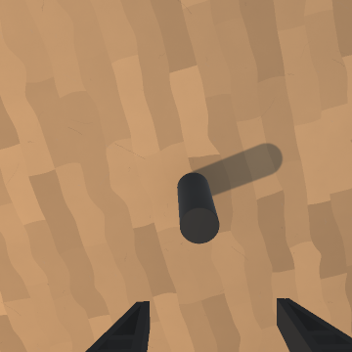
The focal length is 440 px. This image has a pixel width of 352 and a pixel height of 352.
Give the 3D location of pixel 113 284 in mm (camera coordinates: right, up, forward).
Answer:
(-57, -101, 404)

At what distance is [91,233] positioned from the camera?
0.388 meters

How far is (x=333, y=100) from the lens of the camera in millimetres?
356

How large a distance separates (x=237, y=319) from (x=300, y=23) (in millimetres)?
271

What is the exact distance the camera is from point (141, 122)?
35.8 centimetres

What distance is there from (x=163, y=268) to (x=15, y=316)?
0.148 meters

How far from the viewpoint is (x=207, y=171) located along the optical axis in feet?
1.222

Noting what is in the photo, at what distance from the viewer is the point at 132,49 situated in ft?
1.118

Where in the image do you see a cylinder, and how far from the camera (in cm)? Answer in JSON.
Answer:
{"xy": [197, 209], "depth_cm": 29.6}

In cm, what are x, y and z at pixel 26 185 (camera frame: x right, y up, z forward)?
(-12.7, -0.8, 37.3)

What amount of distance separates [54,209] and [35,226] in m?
0.023

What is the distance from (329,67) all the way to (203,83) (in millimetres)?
101

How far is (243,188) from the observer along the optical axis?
0.378 metres

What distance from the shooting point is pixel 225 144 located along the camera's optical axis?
365mm

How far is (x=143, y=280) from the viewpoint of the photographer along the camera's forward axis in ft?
1.323
